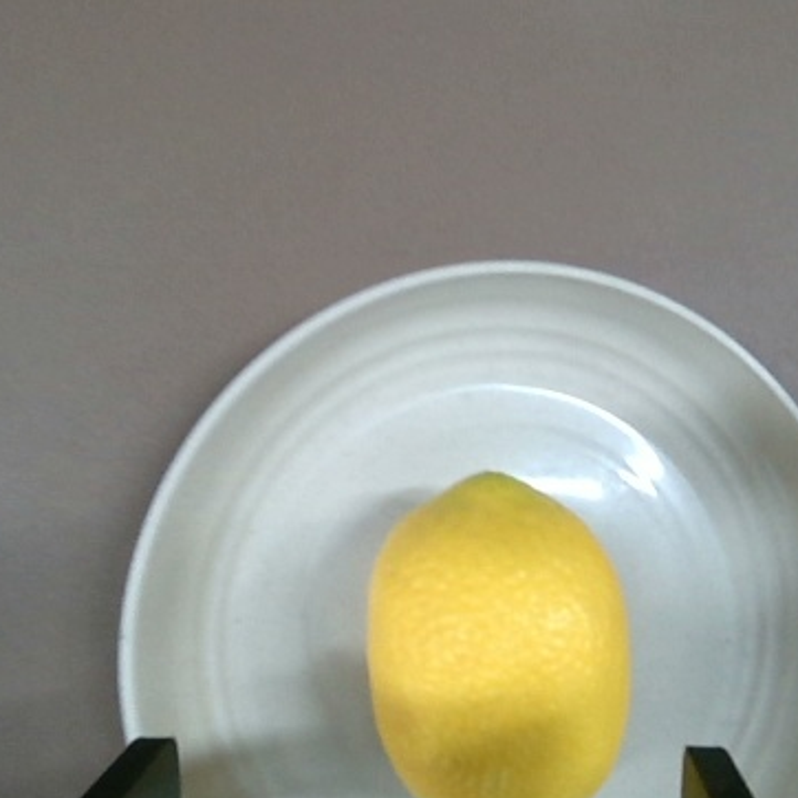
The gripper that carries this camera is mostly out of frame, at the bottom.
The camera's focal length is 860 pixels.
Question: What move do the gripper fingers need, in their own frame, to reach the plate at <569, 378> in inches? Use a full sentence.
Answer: The move that takes the tool tip to the plate at <569, 378>, in its own frame, is 1.3 in to the right, 3.1 in up and 3.2 in forward.

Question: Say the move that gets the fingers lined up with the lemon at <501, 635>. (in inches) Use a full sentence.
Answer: Lining up the fingers on the lemon at <501, 635> means moving them 0.5 in to the right and 1.0 in up.

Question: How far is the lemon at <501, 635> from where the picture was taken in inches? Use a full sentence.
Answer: The z-distance from the camera to the lemon at <501, 635> is 7.0 in.

